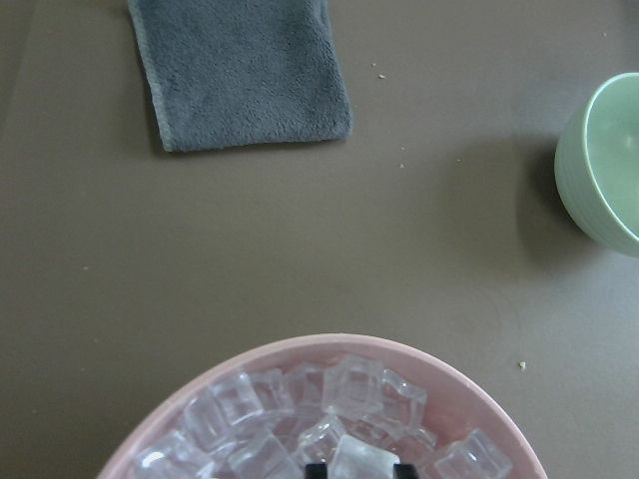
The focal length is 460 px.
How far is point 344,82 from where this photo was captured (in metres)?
0.34

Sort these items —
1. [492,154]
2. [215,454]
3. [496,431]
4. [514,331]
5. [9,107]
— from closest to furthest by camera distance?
[215,454], [496,431], [9,107], [514,331], [492,154]

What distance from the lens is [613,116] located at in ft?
1.17

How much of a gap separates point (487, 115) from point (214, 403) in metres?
0.30

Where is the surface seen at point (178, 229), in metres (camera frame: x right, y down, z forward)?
(-0.089, -0.006, 0.289)

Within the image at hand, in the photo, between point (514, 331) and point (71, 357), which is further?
point (514, 331)

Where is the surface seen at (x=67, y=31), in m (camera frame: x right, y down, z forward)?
(-0.165, -0.135, 0.300)

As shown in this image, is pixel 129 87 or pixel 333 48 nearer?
pixel 129 87

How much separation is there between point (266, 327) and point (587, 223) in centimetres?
24.3

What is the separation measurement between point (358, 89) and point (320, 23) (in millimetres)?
55

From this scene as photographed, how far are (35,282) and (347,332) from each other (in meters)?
0.19

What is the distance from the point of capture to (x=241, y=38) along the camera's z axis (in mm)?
320

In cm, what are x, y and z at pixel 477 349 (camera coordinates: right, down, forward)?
(10.8, 7.7, 31.8)

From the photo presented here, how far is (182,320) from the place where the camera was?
0.28 m

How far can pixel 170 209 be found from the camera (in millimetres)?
291

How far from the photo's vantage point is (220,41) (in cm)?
31.6

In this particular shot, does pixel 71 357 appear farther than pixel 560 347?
No

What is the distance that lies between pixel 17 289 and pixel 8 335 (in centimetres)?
2.6

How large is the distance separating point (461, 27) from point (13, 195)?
13.72 inches

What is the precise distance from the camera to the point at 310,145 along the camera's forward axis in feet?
1.06

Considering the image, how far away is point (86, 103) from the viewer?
0.29 meters

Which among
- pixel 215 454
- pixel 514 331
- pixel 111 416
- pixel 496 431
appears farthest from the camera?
pixel 514 331

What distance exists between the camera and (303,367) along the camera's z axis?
7.27 inches
